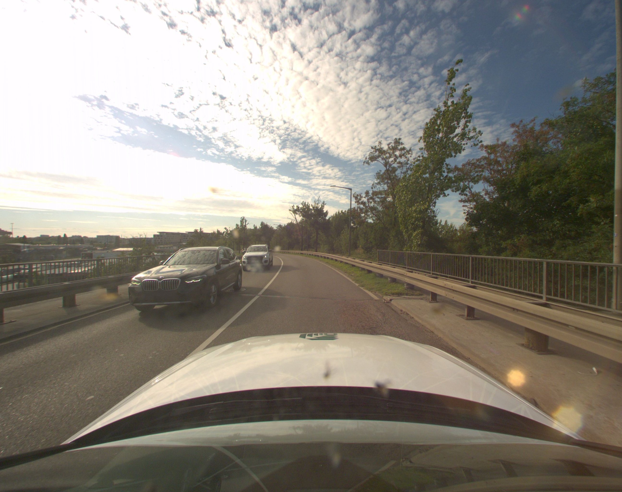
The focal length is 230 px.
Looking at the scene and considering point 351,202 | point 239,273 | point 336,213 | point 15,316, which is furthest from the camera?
point 336,213

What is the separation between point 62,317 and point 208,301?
3.14 meters

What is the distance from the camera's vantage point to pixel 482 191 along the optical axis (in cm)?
1573

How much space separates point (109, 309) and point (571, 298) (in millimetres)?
12017

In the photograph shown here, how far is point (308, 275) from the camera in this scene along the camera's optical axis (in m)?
12.6

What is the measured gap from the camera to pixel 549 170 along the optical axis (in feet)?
25.9

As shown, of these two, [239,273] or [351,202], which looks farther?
[351,202]

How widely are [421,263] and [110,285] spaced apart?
41.9 ft

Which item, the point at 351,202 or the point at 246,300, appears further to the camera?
the point at 351,202

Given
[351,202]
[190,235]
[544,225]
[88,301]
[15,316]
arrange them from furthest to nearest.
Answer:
[190,235]
[351,202]
[544,225]
[88,301]
[15,316]

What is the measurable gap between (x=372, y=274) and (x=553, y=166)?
23.1ft

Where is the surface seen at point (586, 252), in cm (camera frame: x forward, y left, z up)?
(643, -748, -21)

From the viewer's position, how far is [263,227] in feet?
258

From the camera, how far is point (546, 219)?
1004 centimetres

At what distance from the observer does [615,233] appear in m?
4.48

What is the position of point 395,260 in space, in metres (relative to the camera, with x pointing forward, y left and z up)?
(14.79, -5.09, -0.98)

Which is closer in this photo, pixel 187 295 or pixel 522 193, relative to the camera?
pixel 187 295

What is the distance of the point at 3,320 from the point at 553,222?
16.3 meters

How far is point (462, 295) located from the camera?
413 centimetres

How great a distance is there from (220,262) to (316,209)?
2781cm

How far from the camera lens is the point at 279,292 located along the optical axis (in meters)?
8.13

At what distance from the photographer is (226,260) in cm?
724

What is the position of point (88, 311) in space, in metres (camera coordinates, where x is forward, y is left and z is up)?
(5.77, 5.64, -1.65)
